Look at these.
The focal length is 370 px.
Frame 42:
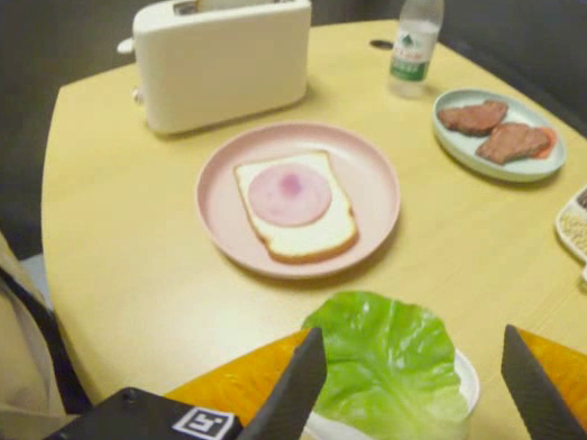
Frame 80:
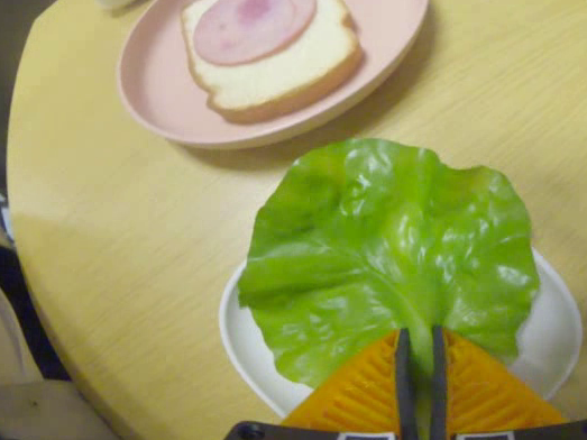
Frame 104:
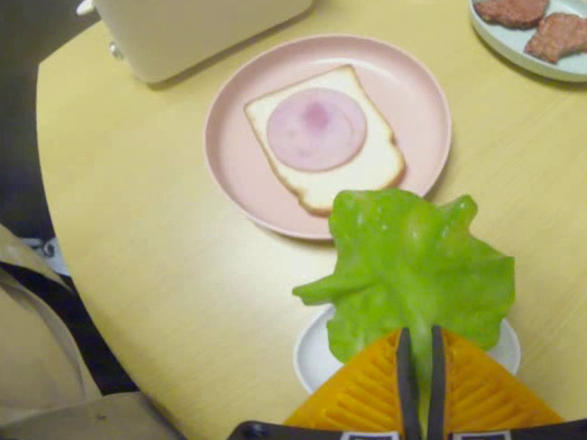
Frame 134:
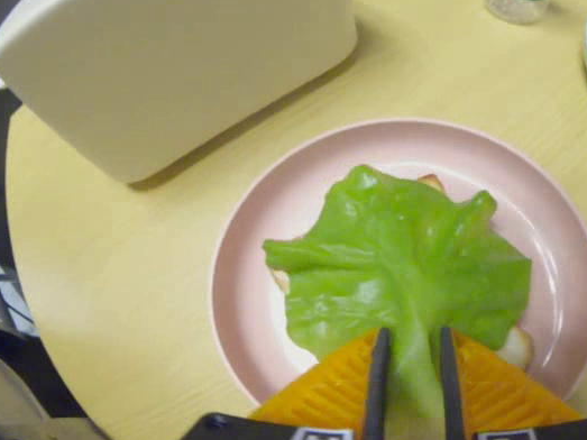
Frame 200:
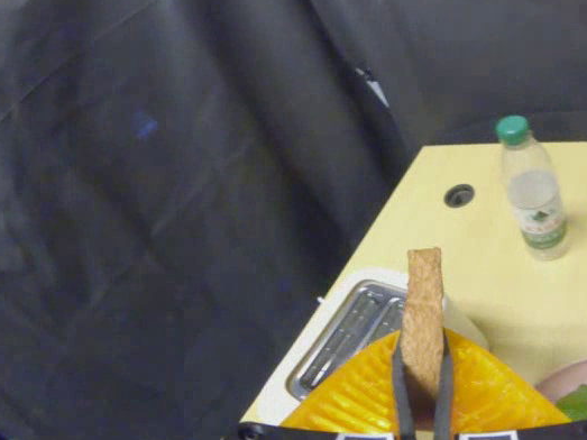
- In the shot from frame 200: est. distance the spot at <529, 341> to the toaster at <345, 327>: 0.221m
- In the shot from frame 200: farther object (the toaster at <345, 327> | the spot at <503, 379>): the toaster at <345, 327>
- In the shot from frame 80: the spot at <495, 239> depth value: 0.131m
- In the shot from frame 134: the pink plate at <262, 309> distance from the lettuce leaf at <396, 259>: 0.089m
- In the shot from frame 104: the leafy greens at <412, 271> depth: 0.148m
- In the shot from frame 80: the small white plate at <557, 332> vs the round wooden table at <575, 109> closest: the small white plate
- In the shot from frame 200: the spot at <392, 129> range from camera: 0.824m
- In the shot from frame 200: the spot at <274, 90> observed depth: 0.743m
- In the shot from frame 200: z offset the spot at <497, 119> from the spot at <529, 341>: 0.284m
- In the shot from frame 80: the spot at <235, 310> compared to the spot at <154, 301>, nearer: the spot at <235, 310>
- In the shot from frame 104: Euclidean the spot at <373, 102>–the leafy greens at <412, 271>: 0.210m
